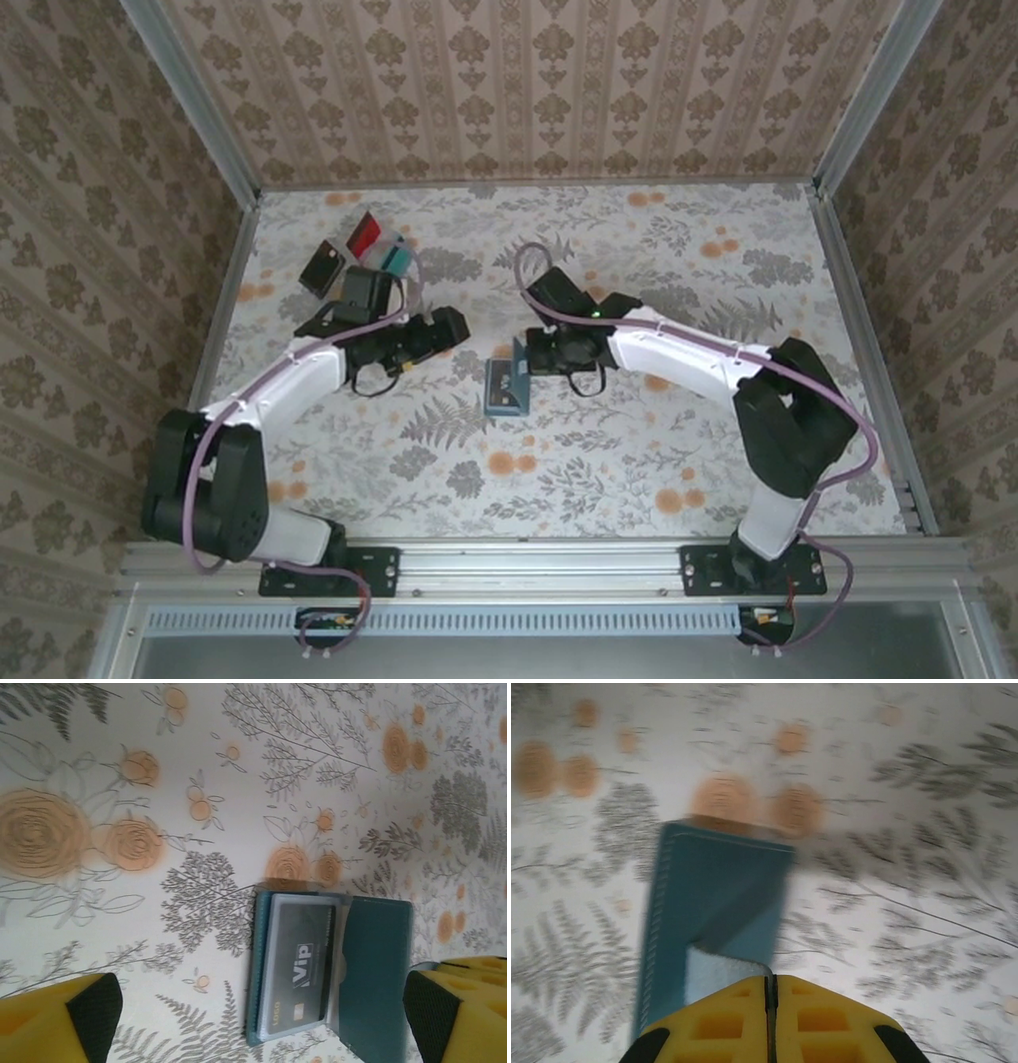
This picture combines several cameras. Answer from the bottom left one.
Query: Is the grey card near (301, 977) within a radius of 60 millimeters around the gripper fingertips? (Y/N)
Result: N
